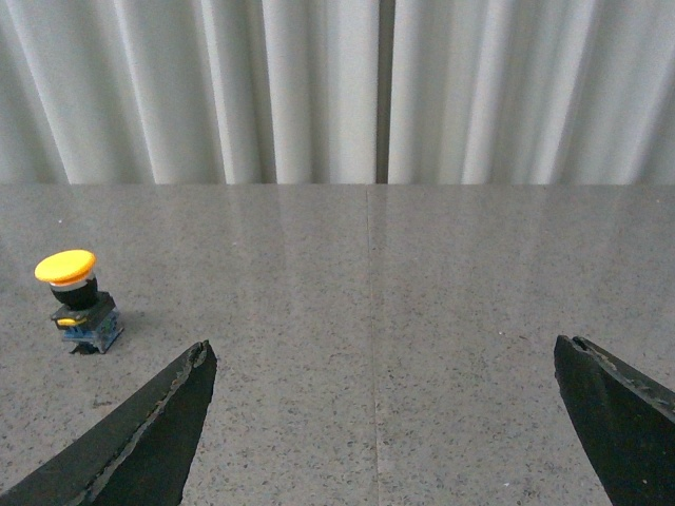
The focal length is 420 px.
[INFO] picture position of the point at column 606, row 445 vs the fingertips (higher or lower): lower
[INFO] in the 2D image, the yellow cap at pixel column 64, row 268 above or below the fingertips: above
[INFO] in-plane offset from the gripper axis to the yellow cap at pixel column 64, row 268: 20.4 centimeters to the left and 8.6 centimeters down
